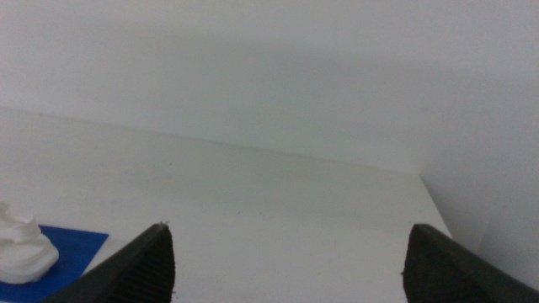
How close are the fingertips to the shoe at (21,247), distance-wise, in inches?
About 12.1 inches straight-line.
